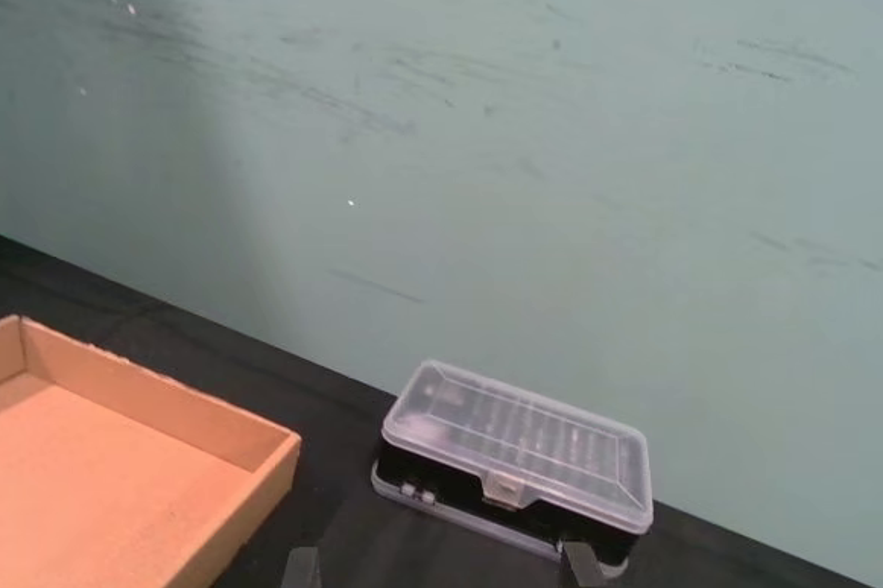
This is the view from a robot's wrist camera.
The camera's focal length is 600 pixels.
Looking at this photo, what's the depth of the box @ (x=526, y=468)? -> ~0.328 m
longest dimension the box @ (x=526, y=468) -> ~0.151 m
